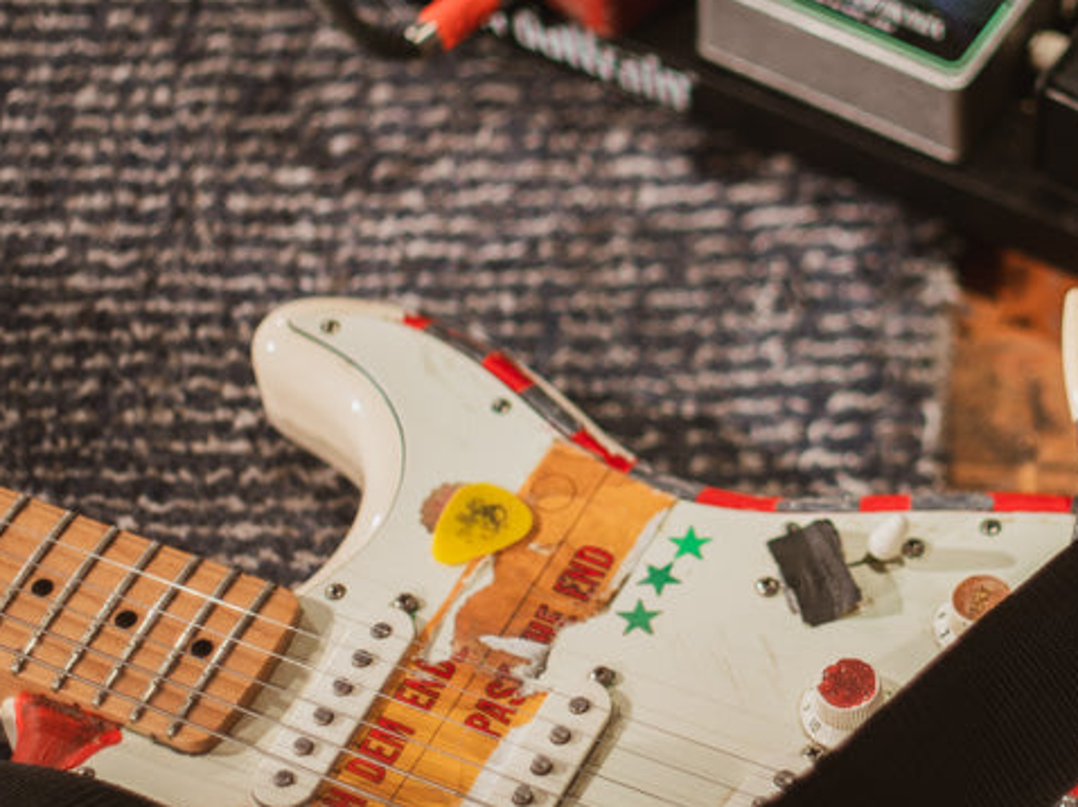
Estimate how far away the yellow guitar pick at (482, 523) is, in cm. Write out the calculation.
Edge pixels: (434, 523), (533, 523)
Real size ≈ 4.9 cm
Size in pixels = 533 - 434 = 99 px
Focal length ≈ 2060 px
Depth = focal length * real size / size in pixels = 2060 * 4.9 / 99 = 102.0 cm
